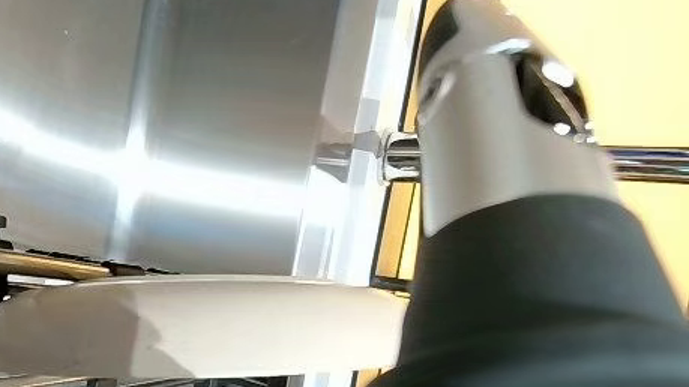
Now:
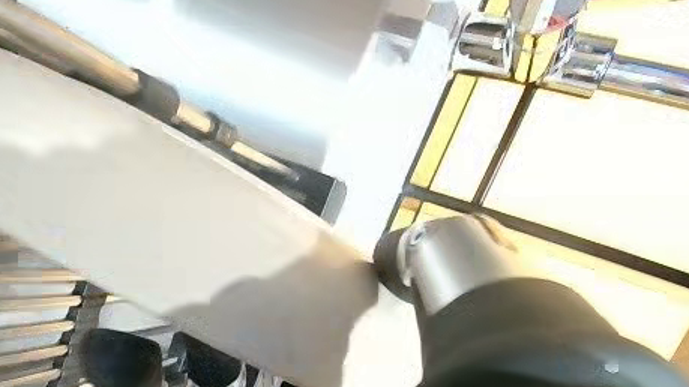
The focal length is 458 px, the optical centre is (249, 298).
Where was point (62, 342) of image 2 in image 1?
out of view
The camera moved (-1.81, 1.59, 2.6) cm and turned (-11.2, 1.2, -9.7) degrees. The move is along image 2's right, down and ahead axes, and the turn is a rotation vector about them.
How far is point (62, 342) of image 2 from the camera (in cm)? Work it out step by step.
In image 1: out of view, so can't triangulate
Depth by eye ~ 27.0 cm
